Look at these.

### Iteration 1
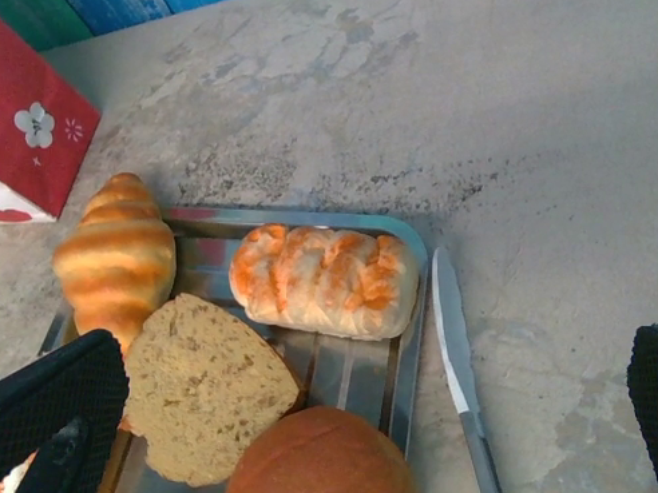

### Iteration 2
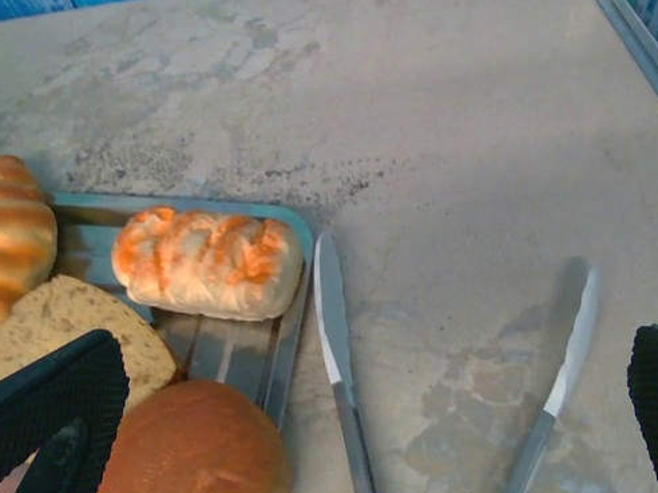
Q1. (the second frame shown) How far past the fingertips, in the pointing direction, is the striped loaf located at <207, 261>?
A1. about 166 mm


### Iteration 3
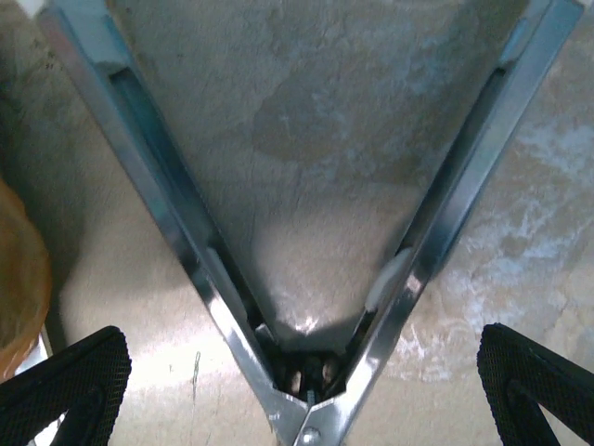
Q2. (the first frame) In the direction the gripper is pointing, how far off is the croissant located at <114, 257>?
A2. about 200 mm

